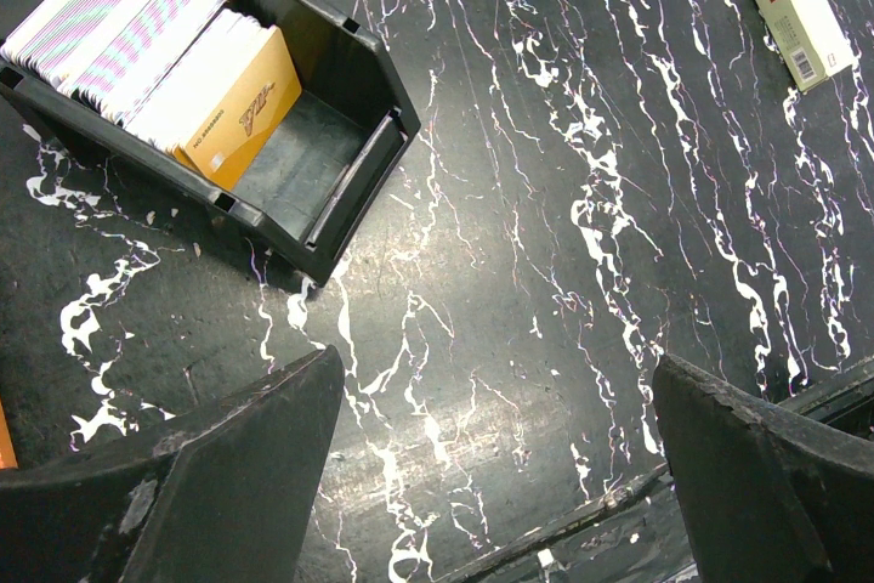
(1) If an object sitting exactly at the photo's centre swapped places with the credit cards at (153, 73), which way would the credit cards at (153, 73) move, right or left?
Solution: Right.
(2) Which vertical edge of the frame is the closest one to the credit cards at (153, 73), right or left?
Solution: Left.
